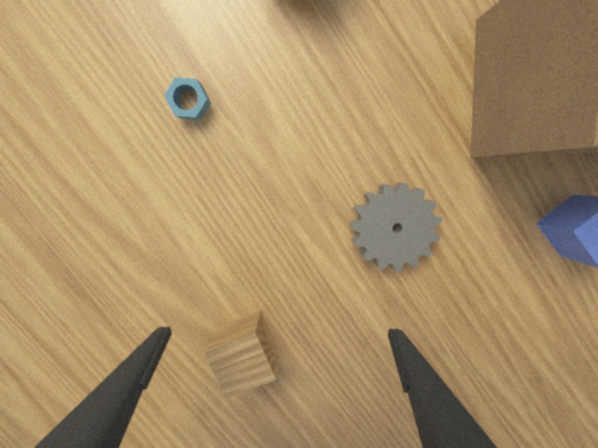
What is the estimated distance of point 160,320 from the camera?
19.9cm

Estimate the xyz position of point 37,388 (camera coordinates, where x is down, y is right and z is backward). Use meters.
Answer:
(0.103, -0.164, -0.205)

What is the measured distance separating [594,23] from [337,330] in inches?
7.02

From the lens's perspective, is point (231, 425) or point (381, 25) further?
point (231, 425)

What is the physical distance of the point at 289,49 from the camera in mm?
176

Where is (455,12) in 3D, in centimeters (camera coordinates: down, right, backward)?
(-11.3, 8.4, -17.5)

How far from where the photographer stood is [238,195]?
188mm

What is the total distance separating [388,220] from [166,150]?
130 millimetres

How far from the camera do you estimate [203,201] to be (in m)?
0.188

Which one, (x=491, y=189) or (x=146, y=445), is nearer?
(x=491, y=189)

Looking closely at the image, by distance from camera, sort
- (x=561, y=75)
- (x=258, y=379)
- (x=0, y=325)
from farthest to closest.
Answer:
(x=0, y=325) > (x=258, y=379) > (x=561, y=75)

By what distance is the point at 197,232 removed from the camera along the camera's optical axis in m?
0.191

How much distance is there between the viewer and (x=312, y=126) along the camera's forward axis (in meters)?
0.183

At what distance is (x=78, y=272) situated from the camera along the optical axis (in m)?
0.193

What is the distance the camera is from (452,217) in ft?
0.631

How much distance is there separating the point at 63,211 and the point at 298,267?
5.50 inches

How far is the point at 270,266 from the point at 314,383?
81 millimetres
